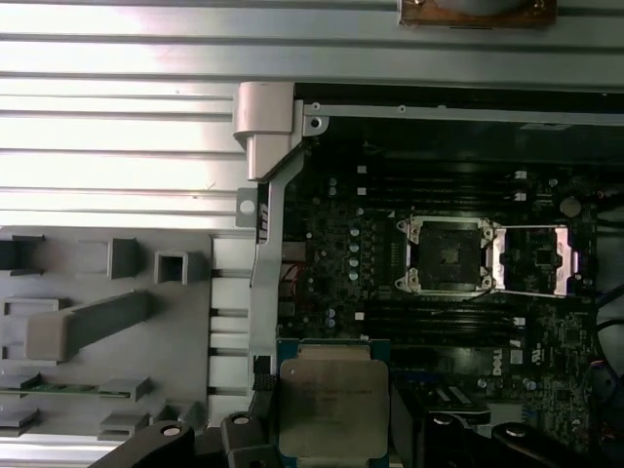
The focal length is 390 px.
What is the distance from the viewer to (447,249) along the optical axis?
36.8 cm

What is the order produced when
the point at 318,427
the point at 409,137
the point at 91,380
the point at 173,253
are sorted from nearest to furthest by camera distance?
the point at 318,427 → the point at 409,137 → the point at 173,253 → the point at 91,380

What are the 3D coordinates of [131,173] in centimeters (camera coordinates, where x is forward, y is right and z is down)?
(39.6, -18.4, -6.7)

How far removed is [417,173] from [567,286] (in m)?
0.159

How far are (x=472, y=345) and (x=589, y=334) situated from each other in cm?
11.6

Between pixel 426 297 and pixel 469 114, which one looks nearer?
pixel 469 114

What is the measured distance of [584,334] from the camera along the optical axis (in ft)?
1.206

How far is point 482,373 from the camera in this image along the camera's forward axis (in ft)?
1.214

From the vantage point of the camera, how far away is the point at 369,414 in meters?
0.149

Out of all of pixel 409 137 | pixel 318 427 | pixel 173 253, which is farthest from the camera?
pixel 173 253

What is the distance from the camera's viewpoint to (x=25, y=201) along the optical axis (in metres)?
0.397

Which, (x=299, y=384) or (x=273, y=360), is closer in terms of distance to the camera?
(x=299, y=384)

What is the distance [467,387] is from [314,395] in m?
0.277

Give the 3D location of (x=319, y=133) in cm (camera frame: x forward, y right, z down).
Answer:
(22.6, 0.5, -6.1)

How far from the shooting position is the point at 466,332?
36.6 cm

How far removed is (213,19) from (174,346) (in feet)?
1.108

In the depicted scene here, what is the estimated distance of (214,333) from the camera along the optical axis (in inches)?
15.41

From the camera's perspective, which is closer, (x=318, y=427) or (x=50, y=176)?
(x=318, y=427)

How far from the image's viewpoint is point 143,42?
399mm

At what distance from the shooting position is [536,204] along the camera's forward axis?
1.213ft

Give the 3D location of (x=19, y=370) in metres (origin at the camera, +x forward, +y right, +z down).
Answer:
(0.383, -0.291, 0.132)

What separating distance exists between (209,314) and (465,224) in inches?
10.45

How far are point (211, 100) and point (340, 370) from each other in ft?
1.093
